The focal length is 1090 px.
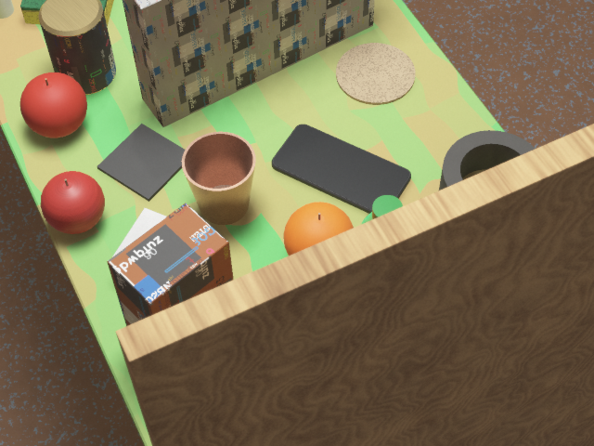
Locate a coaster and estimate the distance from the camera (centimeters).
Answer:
(375,73), 133.9 centimeters

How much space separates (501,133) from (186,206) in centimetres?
38.9

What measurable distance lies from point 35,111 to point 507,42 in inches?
59.62

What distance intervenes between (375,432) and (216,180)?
1.607 ft

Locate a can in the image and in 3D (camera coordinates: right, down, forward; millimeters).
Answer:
(79,42), at (-249, -207, 1253)

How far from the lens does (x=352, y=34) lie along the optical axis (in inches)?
54.22

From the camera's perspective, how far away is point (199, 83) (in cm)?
127.8

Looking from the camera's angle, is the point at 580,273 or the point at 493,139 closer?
the point at 580,273

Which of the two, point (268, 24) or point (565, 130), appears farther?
point (565, 130)

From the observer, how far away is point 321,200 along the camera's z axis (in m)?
1.240

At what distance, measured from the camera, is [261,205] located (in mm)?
1237

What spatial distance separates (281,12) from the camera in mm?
1269

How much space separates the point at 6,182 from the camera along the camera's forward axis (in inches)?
90.92

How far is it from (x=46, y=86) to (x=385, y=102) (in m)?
0.398

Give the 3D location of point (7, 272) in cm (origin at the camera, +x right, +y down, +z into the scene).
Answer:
(-57.7, 9.9, 218.5)

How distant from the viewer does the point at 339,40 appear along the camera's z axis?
1.371 metres

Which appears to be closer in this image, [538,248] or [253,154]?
[538,248]

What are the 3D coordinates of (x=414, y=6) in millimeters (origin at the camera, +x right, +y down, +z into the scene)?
(277, -511, 2579)

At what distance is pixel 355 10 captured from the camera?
1345mm
